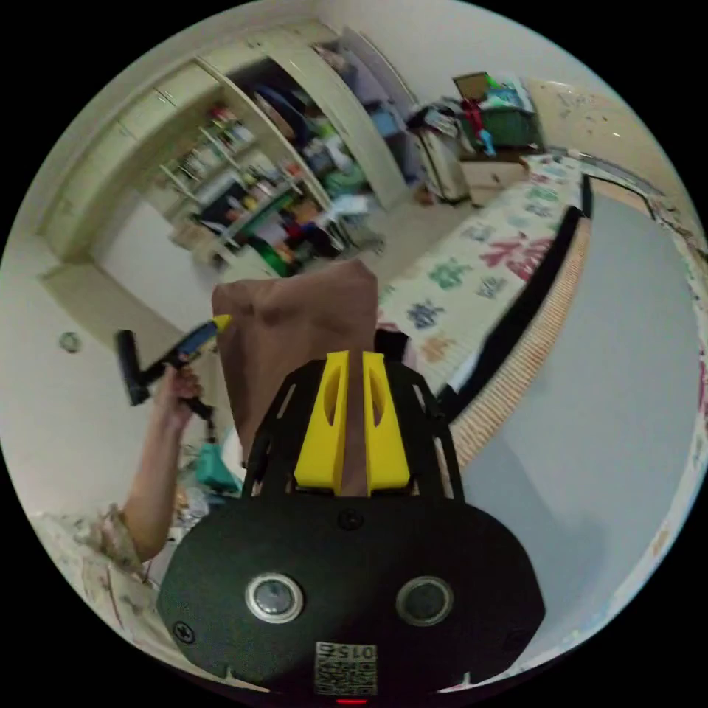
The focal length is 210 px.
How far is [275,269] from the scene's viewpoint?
83.84 inches

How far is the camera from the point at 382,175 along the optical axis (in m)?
1.789

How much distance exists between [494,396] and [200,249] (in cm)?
242.9

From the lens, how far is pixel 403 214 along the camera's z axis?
210.6 centimetres

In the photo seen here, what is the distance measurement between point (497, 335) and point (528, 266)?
0.265 metres

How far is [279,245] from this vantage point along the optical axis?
2.149 m

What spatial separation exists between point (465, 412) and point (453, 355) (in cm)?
13.5

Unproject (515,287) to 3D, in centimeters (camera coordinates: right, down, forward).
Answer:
(40.6, -18.8, 42.3)

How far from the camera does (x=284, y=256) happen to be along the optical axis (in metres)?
2.185

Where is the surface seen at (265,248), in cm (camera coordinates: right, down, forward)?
(-102.4, -124.4, 200.7)

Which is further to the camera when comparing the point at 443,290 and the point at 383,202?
the point at 383,202

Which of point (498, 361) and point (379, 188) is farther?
point (379, 188)

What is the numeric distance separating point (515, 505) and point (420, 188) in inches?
118.61

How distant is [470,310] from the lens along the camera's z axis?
471 millimetres

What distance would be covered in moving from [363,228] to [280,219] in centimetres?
95.7

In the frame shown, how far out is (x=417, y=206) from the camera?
204.3 centimetres

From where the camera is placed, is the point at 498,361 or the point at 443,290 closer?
the point at 498,361

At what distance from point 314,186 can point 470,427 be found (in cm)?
237.9

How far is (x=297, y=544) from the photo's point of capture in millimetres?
38

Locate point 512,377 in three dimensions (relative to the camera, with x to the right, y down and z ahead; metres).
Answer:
(0.297, 0.032, 0.333)

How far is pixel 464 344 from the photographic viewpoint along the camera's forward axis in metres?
0.434

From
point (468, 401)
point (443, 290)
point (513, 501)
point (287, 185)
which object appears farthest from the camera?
point (287, 185)

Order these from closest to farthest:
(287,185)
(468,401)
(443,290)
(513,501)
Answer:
(513,501) < (468,401) < (443,290) < (287,185)
